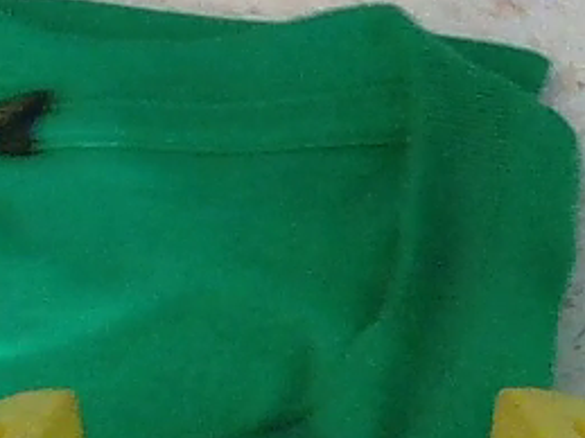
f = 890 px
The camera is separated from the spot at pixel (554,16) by 7 in.
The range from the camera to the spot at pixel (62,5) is 8 in.
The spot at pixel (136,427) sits 6 in from the camera.
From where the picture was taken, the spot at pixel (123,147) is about 6 in away.
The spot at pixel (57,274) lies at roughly 6 in from the camera.
